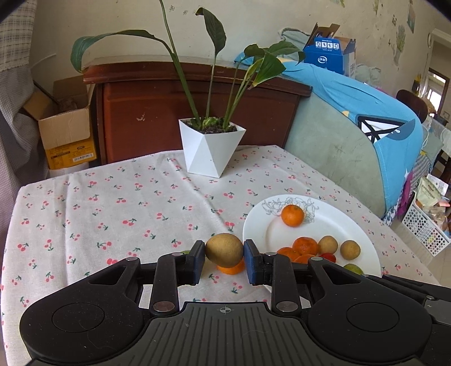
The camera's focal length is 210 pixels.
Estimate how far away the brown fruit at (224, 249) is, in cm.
14.4
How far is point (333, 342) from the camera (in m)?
0.041
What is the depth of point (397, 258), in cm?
25.6
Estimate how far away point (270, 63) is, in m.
0.152
